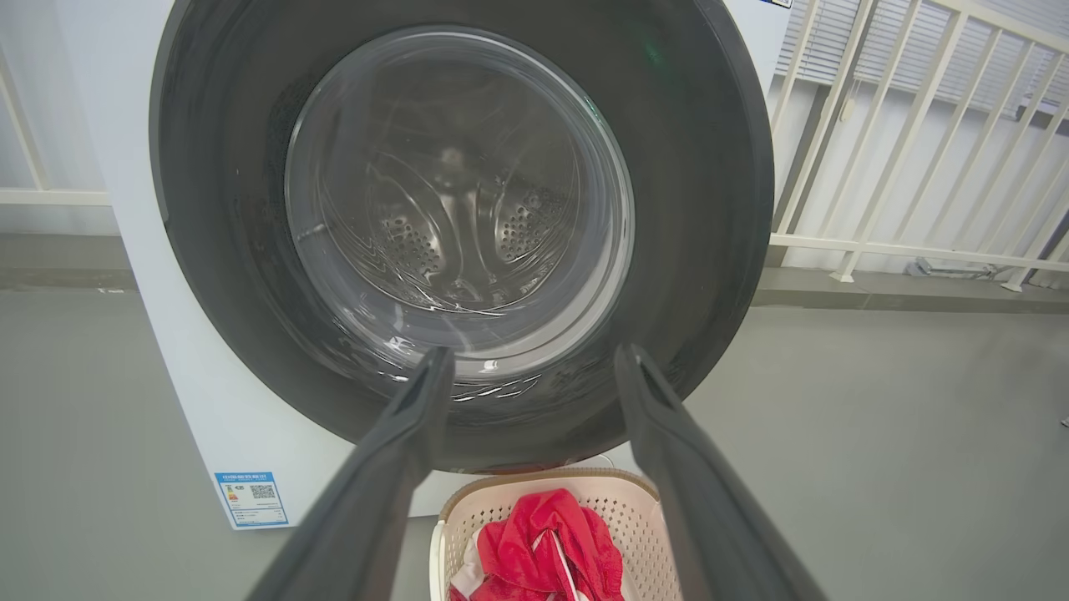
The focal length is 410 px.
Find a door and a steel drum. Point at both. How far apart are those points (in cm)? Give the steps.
Door: at (693, 209), depth ≈ 32.0 cm
Steel drum: at (450, 217), depth ≈ 42.5 cm
Difference in the image plane ≈ 21.4 cm
Depth difference = 42.5 − 32.0 = 10.5 cm
Straight-line distance = √(difference in the image plane² + depth difference²) = √(21.4² + 10.5²) = 23.8 cm
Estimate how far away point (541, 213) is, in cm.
42.6
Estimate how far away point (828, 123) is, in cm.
122.3
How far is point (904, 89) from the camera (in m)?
1.184
